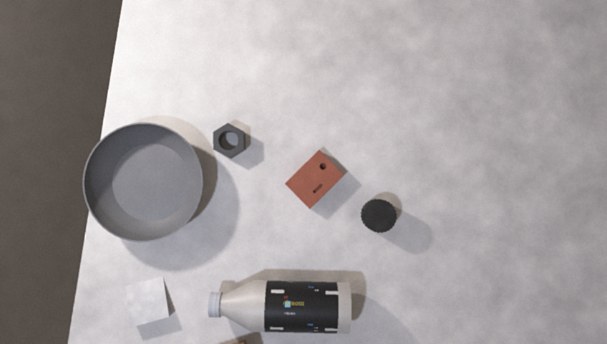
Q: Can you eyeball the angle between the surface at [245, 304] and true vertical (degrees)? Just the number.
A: 58
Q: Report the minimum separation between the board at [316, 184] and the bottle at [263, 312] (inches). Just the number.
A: 3.5
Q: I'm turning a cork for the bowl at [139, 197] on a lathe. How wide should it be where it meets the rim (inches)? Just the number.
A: 5.6
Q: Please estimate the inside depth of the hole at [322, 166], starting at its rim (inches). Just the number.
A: 0.4
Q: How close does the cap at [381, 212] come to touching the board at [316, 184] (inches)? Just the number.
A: 1.8
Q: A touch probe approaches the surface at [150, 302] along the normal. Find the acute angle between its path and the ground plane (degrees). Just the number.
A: 73
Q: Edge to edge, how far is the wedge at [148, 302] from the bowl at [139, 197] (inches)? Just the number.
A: 2.2
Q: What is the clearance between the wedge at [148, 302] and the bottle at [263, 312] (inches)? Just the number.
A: 2.2
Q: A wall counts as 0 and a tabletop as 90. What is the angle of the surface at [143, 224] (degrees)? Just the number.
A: 54
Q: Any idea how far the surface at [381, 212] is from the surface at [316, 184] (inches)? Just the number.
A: 3.5
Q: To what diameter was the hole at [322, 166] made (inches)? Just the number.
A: 0.3
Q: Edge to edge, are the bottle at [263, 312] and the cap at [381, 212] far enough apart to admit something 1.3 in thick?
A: yes
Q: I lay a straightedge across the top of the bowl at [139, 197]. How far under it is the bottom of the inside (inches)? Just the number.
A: 1.2
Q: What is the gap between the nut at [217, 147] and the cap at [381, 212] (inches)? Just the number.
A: 6.7
